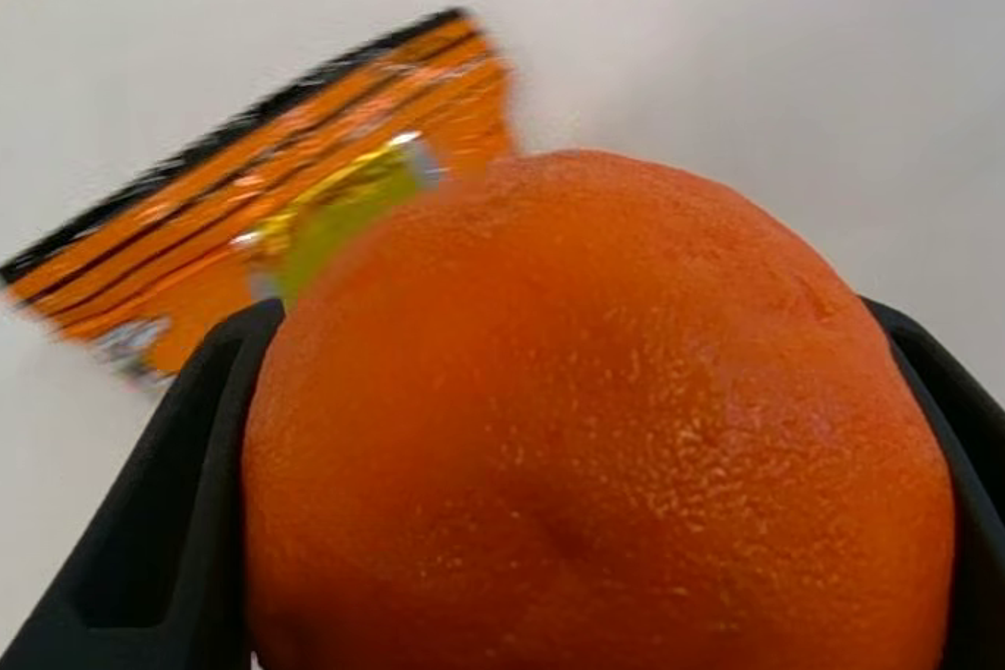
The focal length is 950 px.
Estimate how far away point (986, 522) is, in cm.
8.3
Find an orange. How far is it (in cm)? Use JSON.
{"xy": [599, 509], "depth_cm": 7.3}
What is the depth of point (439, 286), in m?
0.082
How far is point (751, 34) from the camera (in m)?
0.208
